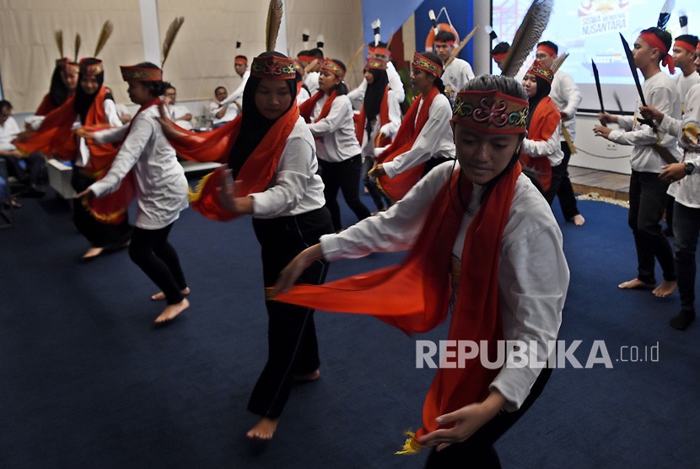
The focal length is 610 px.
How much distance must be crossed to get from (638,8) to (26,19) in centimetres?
703

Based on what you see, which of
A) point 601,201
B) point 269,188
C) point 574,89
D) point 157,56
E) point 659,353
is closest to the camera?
point 269,188

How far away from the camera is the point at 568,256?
4.54 metres

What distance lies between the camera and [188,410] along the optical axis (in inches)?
106

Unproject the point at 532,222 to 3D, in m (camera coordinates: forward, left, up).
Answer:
(1.35, -0.41, 0.03)

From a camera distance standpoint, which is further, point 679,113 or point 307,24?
point 307,24

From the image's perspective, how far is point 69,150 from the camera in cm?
479

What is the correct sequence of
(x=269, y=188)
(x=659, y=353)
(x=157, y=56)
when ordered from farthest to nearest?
(x=157, y=56) > (x=659, y=353) > (x=269, y=188)

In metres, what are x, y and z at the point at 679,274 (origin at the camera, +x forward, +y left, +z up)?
(3.24, -1.75, -0.21)

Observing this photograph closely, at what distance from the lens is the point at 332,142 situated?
4.64 metres

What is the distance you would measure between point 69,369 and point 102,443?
0.77 m

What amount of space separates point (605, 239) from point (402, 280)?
3.74 meters

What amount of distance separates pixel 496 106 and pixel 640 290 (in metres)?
2.97

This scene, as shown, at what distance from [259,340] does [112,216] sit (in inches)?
48.7

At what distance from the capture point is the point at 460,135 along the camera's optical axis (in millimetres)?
1415

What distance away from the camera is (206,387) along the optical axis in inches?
113

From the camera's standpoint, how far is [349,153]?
4711 millimetres

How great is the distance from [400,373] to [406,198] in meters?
1.47

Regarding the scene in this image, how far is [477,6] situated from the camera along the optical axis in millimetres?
8203

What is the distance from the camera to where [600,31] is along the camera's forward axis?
22.2ft

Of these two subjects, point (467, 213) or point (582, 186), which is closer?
point (467, 213)

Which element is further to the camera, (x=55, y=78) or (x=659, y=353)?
(x=55, y=78)

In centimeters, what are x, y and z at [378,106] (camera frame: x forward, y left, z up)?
(542, -25, 114)
